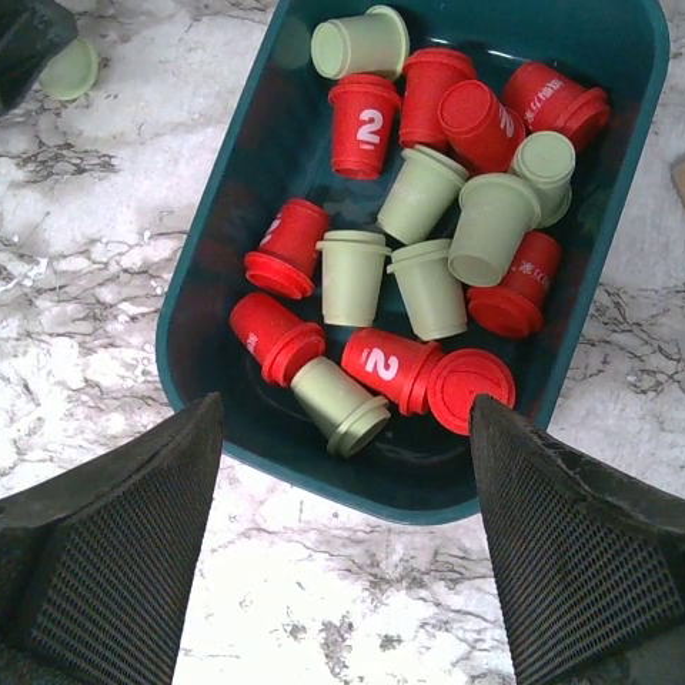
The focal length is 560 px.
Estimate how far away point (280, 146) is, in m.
0.27
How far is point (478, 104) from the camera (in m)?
0.24
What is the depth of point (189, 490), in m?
0.12
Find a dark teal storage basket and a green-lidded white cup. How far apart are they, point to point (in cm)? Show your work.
Dark teal storage basket: pixel (413, 477), depth ≈ 26.1 cm
Green-lidded white cup: pixel (428, 184), depth ≈ 25.8 cm
Gap in the image plane ≈ 13.6 cm
Depth gap = 26.1 - 25.8 = 0.3 cm
Distance = sqrt(gap in the image plane^2 + depth gap^2) = sqrt(13.6^2 + 0.3^2) = 13.6 cm
